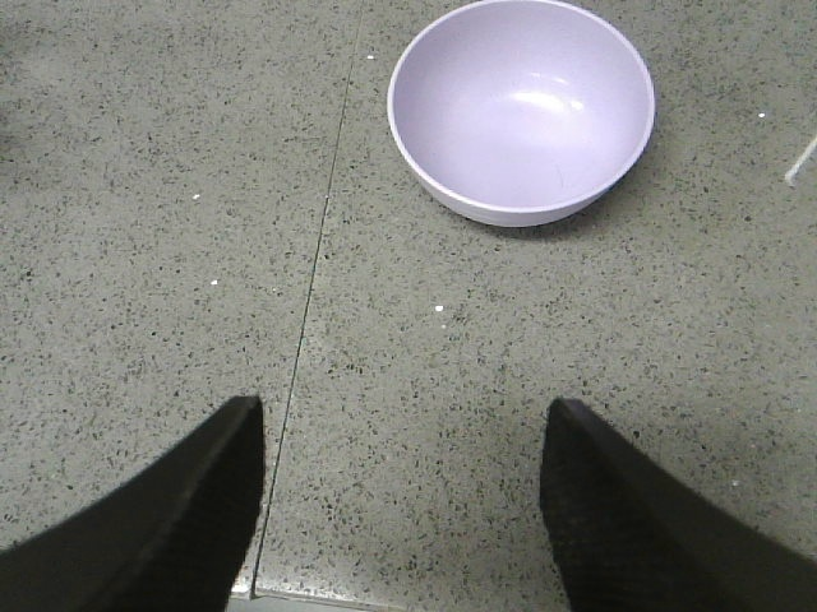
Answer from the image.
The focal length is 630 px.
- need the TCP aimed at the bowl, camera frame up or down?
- up
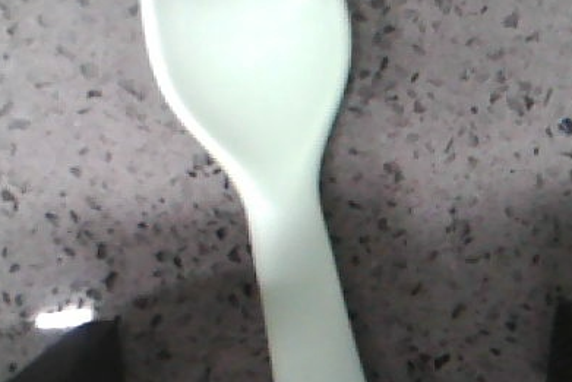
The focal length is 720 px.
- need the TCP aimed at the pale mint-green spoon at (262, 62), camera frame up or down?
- up
